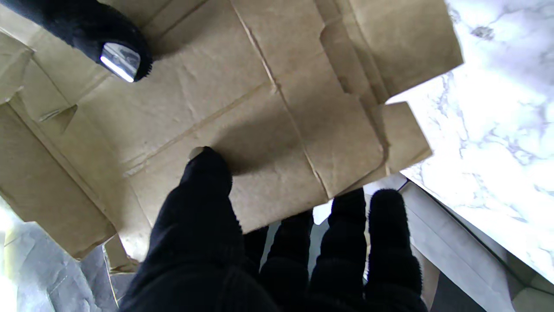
<question>The cardboard seen at (268, 108) closer than 200 mm to the lens? Reply YES or NO.</question>
<answer>YES</answer>
<question>The spot at (399, 188) closer than 900 mm to the lens? Reply YES or NO.</question>
<answer>YES</answer>
<question>The spot at (310, 40) closer than 42 mm to the lens? Reply YES or NO.</question>
<answer>NO</answer>
<question>The spot at (308, 16) closer than 44 mm to the lens? Reply YES or NO.</question>
<answer>NO</answer>
<question>The spot at (491, 162) closer than 100 mm to the lens? Reply YES or NO.</question>
<answer>NO</answer>
<question>The spot at (205, 67) closer than 50 mm to the lens? Reply YES or NO.</question>
<answer>NO</answer>
<question>Find the distance between the spot at (438, 232) and the camera. Give it in mm. Digits only.</question>
<answer>584</answer>
